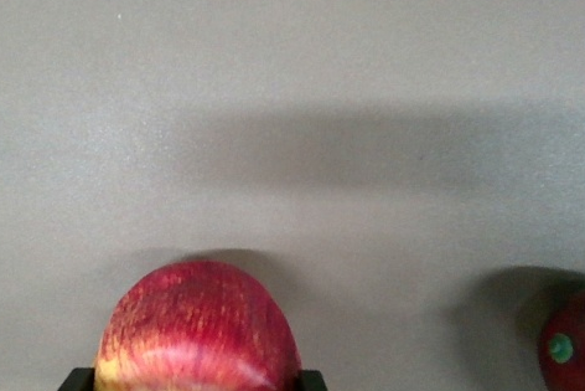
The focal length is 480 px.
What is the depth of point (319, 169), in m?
0.188
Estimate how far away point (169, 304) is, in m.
0.148
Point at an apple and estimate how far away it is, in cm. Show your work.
Location: (198, 365)
Endpoints: (94, 373), (294, 381)
Span in pixels = √((294 − 94)² + (381 − 373)²) = 200 px
True span ≈ 6.1 cm
Distance from the camera = focal length × true span / span in pixels = 480 × 6.1 / 200 = 14.6 cm
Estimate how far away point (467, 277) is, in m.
0.188
